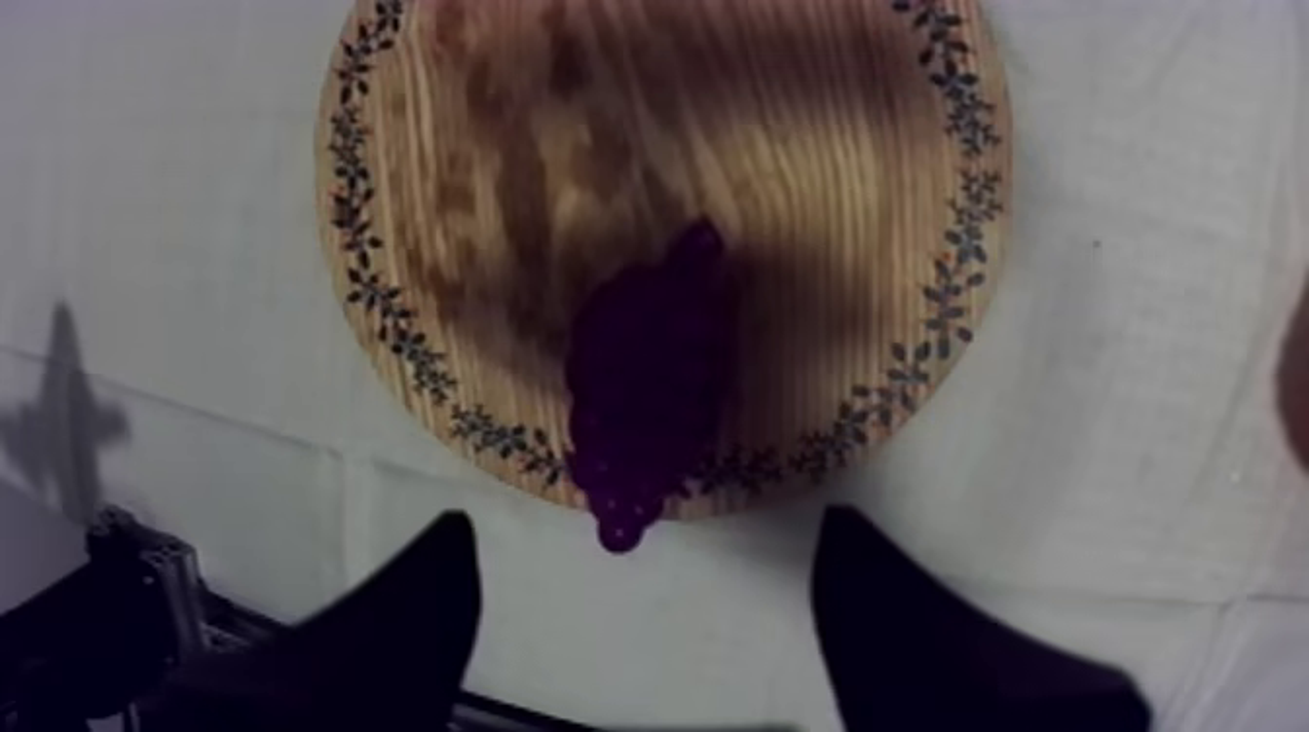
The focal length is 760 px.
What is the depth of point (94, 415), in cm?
39.8
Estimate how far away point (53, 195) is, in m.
0.366
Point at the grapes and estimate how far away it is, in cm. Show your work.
Pixel: (653, 380)
Edge pixels: (567, 387), (729, 387)
Size in pixels = 729 − 567 = 162 px
Physical size ≈ 6.3 cm
Depth = focal length × physical size ÷ size in pixels = 760 × 6.3 ÷ 162 = 29.6 cm
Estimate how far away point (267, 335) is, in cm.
35.5
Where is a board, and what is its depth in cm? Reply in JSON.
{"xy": [583, 154], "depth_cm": 30.6}
